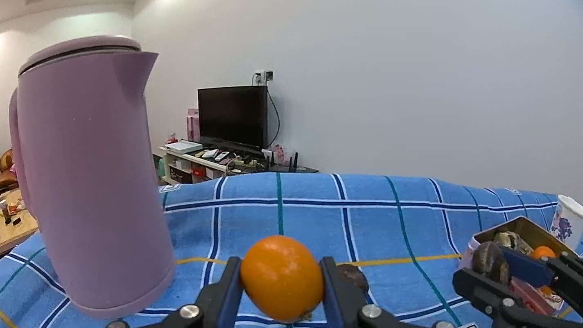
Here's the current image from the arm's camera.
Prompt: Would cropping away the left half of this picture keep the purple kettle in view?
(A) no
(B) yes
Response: (A)

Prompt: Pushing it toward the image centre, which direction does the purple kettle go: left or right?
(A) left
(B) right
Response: (B)

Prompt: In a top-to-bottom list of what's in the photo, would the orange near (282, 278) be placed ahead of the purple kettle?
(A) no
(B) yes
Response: (A)

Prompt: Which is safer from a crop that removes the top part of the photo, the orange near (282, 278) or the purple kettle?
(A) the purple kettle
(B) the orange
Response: (B)

